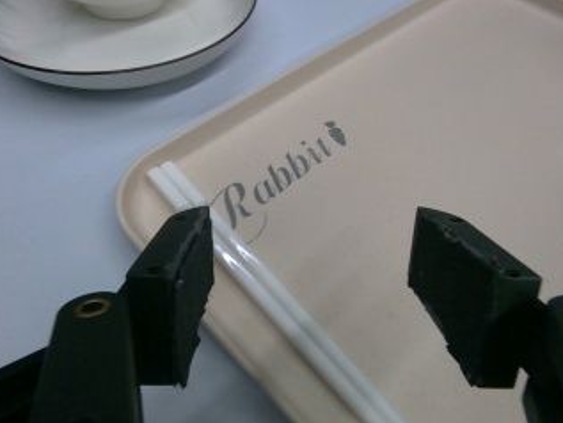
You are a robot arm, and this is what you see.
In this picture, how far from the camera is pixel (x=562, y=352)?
2.4 in.
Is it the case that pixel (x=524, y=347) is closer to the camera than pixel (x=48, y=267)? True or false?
True.
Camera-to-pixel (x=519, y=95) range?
10.4 in.
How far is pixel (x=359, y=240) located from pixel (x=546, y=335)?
4.9 in.
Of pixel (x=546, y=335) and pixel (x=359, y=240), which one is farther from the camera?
Pixel (x=359, y=240).
